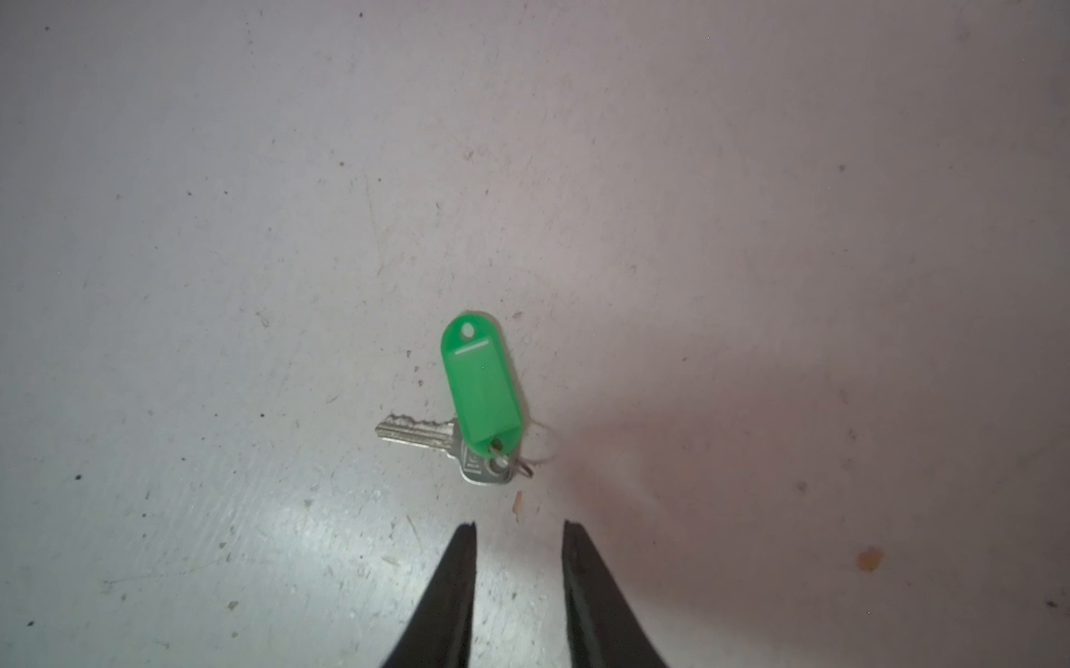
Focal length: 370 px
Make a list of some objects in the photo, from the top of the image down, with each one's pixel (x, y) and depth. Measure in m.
1. green key tag: [490, 419]; 0.134 m
2. silver key: [446, 437]; 0.139 m

